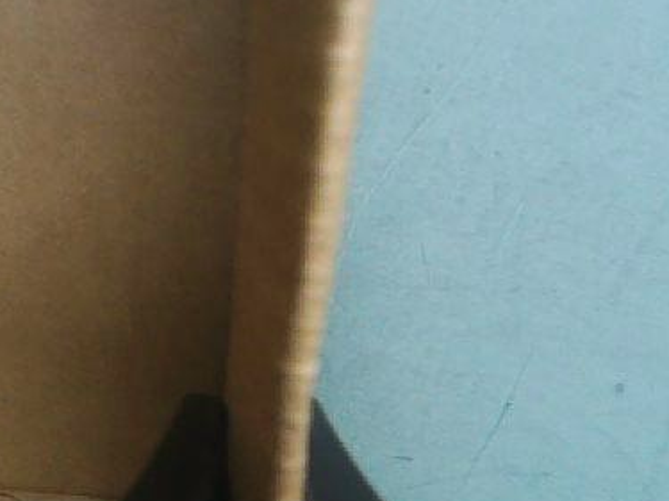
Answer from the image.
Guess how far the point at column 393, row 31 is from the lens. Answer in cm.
About 29.3cm
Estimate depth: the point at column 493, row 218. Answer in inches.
About 11.8in
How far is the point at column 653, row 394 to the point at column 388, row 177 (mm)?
About 113mm
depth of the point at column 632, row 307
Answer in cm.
About 30.6cm
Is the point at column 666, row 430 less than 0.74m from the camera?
Yes
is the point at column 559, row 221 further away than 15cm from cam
Yes
